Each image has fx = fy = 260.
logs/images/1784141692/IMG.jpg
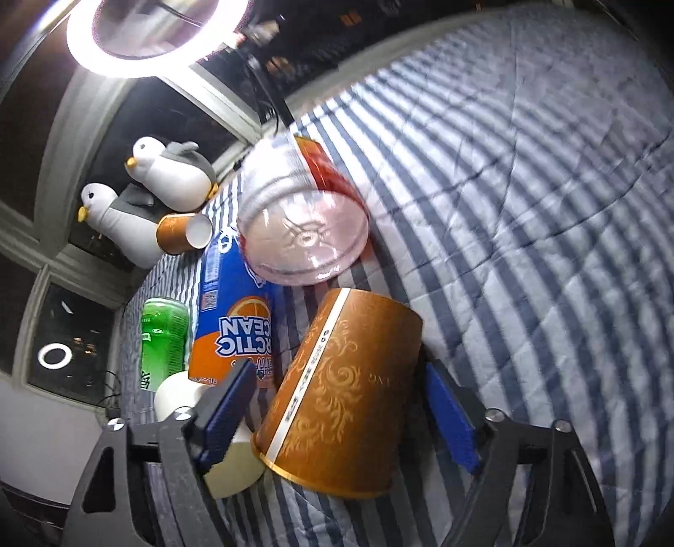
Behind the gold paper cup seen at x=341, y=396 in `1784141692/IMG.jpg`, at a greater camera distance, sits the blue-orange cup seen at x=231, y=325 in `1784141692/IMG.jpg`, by 7.1 centimetres.
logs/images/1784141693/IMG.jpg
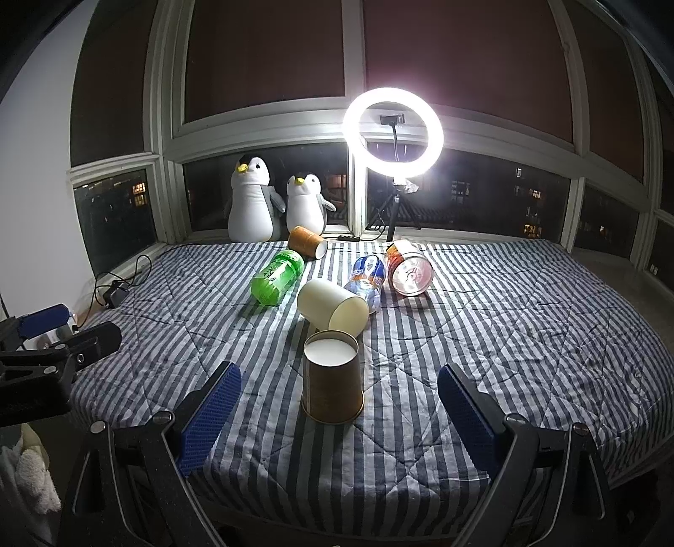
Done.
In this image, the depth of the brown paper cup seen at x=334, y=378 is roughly 22.9 centimetres.
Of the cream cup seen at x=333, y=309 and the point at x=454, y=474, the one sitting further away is the cream cup seen at x=333, y=309.
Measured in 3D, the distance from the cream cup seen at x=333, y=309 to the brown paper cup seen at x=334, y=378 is 12.6 centimetres.
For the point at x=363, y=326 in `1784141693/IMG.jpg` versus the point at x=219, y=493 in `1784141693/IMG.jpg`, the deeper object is the point at x=363, y=326 in `1784141693/IMG.jpg`.
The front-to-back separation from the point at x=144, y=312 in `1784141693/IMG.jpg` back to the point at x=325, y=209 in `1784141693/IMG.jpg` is 34.1 centimetres.
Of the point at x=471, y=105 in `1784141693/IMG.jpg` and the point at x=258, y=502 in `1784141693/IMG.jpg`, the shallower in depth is the point at x=258, y=502 in `1784141693/IMG.jpg`.
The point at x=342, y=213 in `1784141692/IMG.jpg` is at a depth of 14.7 centimetres.
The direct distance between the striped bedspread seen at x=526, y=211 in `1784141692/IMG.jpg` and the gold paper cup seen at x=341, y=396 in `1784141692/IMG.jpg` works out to 14.8 centimetres.
